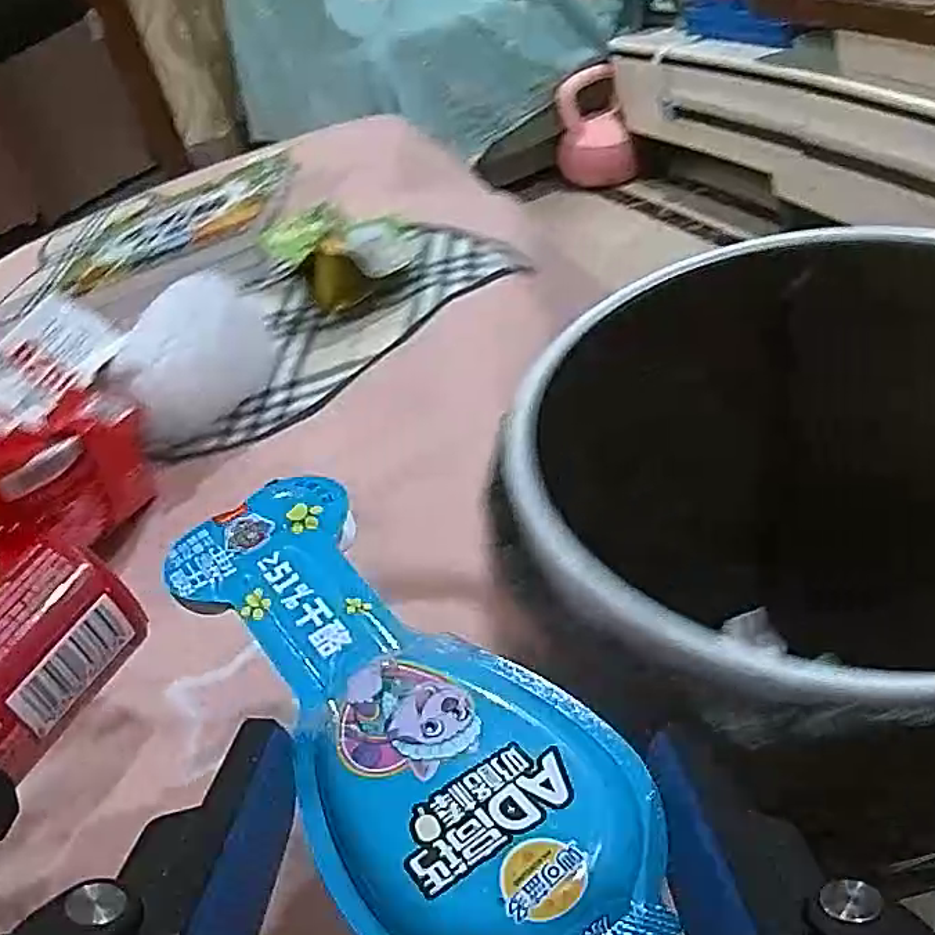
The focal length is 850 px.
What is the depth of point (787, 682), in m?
0.144
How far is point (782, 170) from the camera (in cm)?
124.0
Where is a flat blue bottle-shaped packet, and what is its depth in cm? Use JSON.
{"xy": [447, 747], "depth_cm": 10.9}
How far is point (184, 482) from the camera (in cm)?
32.1
